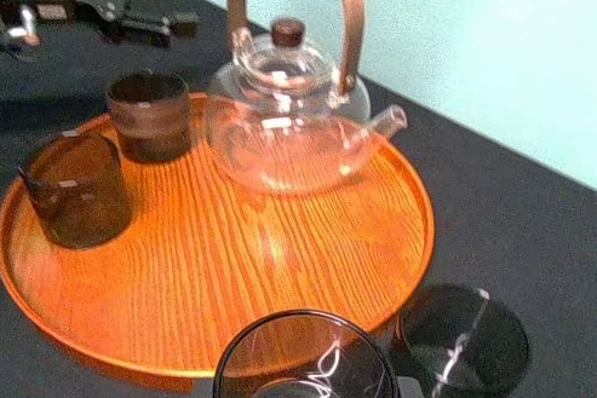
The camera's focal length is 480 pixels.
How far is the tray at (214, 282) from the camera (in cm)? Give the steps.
Physical span ~ 31.9 cm
Opposite edges: (6, 290), (417, 173)
Span in pixels = sqrt((417 - 6)**2 + (290 - 173)**2) = 427 px
Depth = focal length * physical span / span in pixels = 480 * 31.9 / 427 = 35.9 cm
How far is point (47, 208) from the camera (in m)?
0.32
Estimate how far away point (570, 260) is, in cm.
36.0
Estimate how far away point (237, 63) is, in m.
0.39
